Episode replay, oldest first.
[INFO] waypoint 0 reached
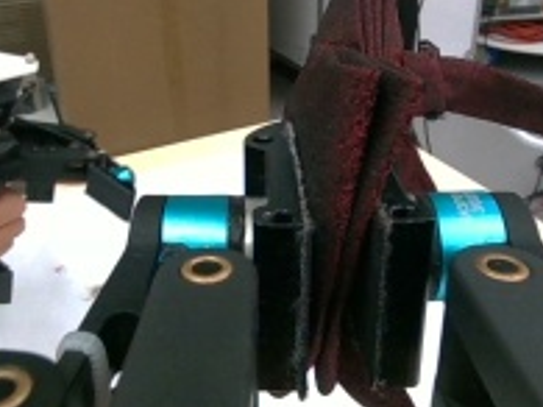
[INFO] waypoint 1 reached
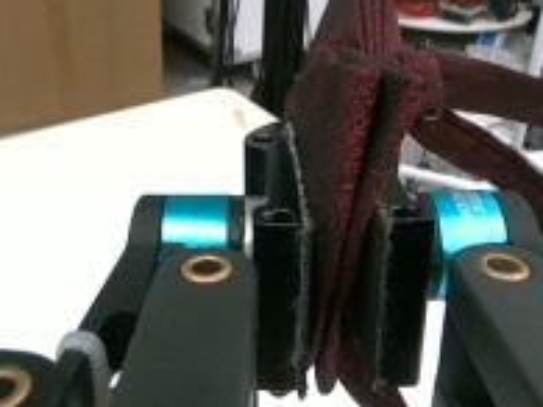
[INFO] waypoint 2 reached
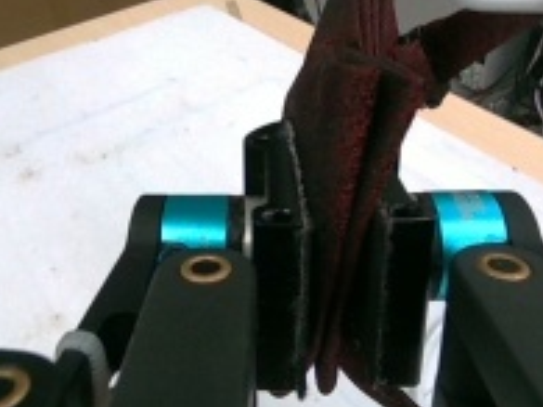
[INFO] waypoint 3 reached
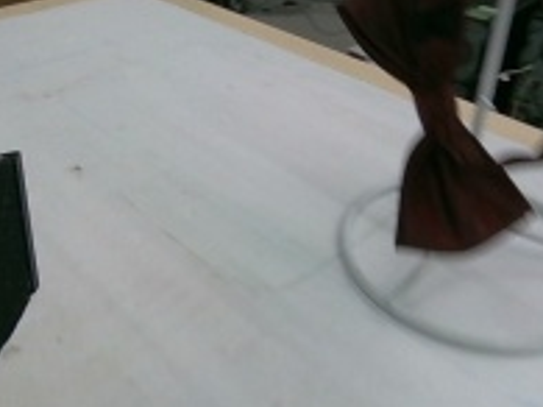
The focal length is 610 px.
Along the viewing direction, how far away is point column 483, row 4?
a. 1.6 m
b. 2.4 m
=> a
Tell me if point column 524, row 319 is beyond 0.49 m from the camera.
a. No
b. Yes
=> a
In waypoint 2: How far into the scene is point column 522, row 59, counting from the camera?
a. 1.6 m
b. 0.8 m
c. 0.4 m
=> a
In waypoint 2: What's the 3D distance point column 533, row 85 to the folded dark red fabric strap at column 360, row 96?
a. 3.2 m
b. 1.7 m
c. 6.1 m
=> b
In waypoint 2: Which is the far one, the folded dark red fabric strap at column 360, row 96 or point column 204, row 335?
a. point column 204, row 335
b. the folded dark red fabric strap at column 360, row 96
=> b
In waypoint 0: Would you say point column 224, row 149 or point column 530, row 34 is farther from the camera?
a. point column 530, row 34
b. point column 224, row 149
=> a
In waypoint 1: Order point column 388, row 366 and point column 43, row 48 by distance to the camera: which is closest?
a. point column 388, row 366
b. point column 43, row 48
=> a
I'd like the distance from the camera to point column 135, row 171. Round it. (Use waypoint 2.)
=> 0.4 m
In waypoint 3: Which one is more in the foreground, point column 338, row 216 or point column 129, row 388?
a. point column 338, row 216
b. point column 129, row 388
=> b
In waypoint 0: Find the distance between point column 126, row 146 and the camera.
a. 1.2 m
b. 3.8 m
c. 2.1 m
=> c
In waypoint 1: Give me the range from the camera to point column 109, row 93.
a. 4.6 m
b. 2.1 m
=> b
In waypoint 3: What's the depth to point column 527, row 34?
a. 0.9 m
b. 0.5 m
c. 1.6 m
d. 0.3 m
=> c
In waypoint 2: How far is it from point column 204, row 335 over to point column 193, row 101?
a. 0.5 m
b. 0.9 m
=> a
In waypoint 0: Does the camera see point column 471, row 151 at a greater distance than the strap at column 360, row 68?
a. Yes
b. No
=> a
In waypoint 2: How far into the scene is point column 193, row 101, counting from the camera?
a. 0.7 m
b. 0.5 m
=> b
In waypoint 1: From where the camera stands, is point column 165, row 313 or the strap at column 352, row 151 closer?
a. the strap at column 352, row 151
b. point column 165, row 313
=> b
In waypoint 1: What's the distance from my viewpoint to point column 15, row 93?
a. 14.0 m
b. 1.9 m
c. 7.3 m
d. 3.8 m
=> b
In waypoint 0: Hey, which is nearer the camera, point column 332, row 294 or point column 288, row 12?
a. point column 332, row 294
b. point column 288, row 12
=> a
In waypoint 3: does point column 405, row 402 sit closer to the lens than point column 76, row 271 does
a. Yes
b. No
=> a
